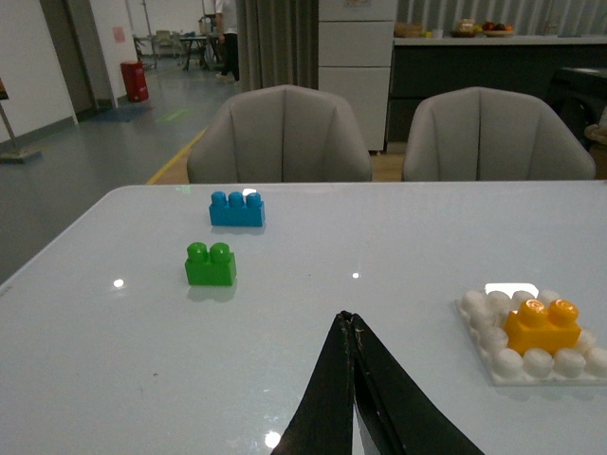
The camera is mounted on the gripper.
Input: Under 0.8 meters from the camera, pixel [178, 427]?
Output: yes
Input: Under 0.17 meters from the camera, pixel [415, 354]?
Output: no
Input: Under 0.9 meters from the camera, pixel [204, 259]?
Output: yes
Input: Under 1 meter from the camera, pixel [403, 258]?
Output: yes
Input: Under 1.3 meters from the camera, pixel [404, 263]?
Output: yes
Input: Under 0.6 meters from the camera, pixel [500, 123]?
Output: no
